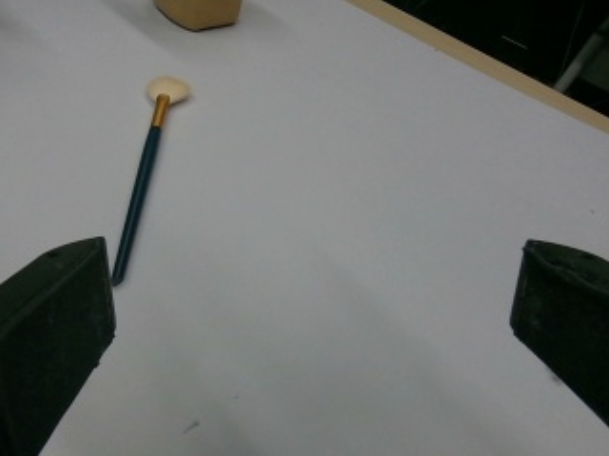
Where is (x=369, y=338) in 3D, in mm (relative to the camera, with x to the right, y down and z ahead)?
(28, 49, 186)

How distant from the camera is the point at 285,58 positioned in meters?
0.341

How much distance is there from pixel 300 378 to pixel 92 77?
0.241 m

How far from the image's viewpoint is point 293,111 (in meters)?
0.291

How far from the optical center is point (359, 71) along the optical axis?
34.8 centimetres

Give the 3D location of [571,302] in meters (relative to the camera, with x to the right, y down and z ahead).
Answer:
(0.050, 0.014, 0.081)

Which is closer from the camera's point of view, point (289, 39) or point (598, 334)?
point (598, 334)

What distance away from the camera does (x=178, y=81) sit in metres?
0.277

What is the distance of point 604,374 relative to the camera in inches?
3.03

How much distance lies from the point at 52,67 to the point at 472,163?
0.966ft

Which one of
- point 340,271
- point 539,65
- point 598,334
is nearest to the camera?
point 598,334

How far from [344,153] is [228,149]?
0.075 m

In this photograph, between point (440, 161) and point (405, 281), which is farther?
point (440, 161)

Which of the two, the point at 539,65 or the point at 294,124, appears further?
the point at 539,65

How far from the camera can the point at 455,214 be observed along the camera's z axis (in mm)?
253

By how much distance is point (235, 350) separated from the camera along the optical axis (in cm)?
16.9

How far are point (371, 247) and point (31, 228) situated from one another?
6.59 inches

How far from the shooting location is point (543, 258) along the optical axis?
0.087m

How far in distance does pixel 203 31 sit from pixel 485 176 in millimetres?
251

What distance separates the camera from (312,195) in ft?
0.785

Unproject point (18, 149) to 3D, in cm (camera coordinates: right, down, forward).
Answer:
(-15.7, -4.3, 21.6)

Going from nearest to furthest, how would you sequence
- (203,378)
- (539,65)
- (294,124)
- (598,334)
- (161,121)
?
(598,334), (203,378), (161,121), (294,124), (539,65)

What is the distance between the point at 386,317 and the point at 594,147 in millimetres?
256
